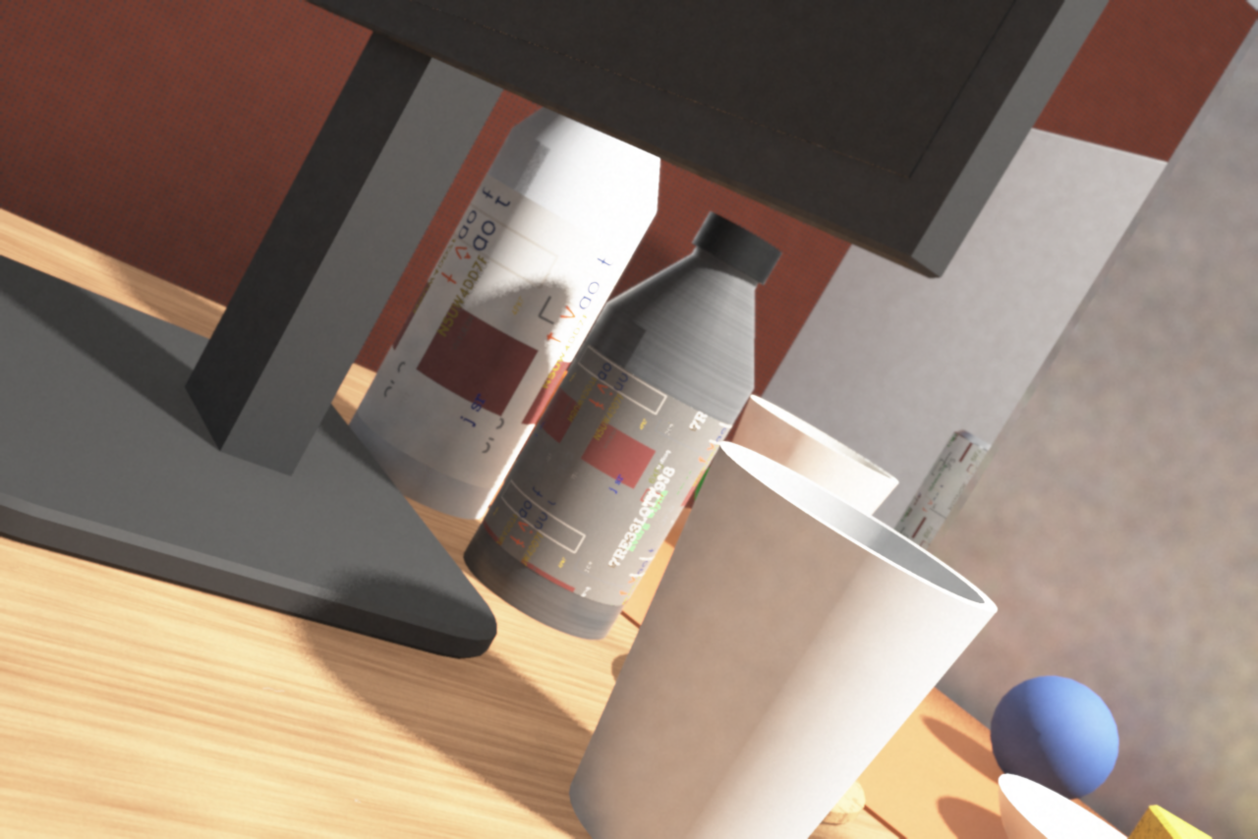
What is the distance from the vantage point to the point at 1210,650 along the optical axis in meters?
0.608

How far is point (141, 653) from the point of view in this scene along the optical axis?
268 mm

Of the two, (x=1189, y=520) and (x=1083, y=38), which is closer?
(x=1083, y=38)

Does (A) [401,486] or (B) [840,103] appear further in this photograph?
(A) [401,486]

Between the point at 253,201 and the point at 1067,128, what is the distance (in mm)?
2438

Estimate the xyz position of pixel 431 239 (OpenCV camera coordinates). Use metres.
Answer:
(-0.533, -0.488, 3.358)

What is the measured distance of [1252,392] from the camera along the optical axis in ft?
2.066

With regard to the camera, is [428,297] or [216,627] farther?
[428,297]

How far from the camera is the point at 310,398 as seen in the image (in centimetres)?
39.3

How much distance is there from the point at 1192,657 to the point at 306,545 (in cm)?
46.0

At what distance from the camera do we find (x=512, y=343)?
0.482 metres

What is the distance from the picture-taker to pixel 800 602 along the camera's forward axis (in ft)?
0.908

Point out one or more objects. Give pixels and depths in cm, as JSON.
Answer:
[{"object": "cup", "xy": [769, 663], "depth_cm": 28.0}, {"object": "bottle", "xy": [626, 437], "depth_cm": 42.4}]

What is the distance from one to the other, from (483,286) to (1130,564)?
1.247 ft

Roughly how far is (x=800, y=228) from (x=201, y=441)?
133.73 inches

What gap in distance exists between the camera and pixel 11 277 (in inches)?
17.26

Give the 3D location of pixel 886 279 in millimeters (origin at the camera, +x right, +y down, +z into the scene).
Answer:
(413, -225, 1994)

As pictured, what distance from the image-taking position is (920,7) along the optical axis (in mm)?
205
